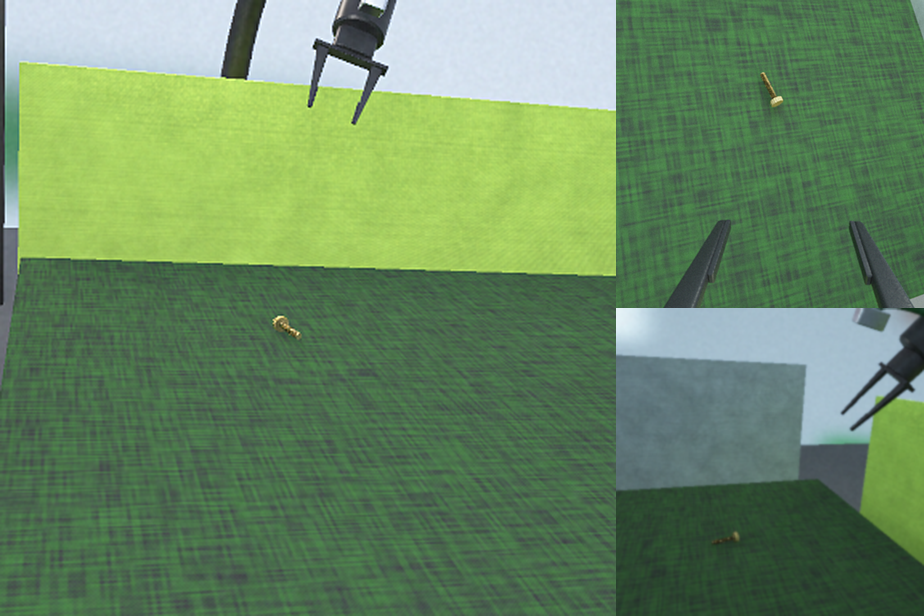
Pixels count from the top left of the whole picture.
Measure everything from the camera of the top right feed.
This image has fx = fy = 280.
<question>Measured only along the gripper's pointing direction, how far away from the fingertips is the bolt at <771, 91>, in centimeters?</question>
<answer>30.1</answer>
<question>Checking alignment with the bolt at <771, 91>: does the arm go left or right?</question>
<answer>left</answer>
